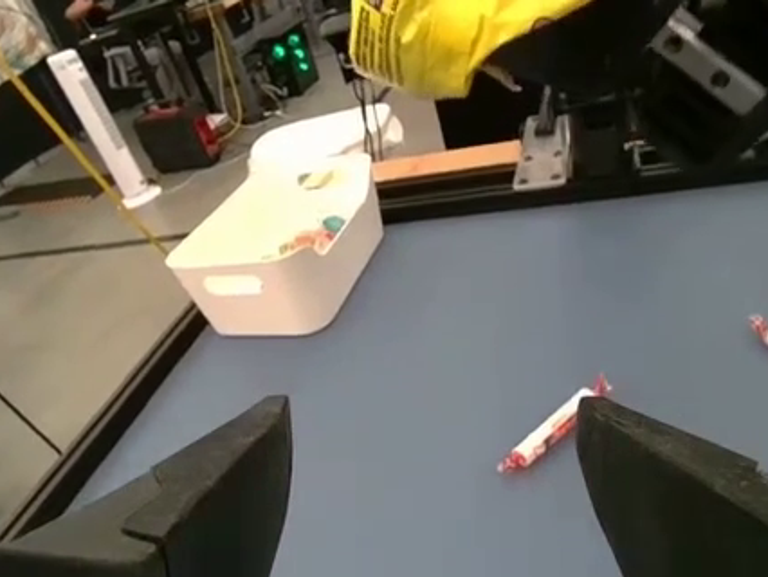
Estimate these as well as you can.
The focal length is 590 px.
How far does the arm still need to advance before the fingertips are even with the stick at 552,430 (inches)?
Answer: Around 7.9 inches
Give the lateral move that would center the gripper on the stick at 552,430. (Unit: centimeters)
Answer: 8.3 centimeters to the right
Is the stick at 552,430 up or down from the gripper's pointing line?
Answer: Down
